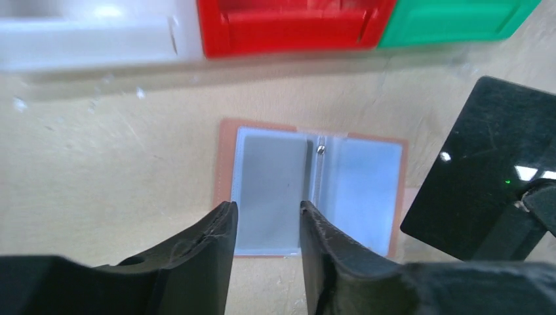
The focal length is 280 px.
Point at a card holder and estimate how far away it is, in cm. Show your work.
Location: (338, 170)
Edge pixels: (216, 185), (400, 204)
Apparent size = sqrt((400 - 216)^2 + (204 - 185)^2) = 185 px
Real size: about 15.9 cm
Distance = focal length * real size / apparent size = 280 * 15.9 / 185 = 24.1 cm
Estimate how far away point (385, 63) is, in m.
0.236
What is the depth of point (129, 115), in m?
0.193
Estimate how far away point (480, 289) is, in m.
0.031
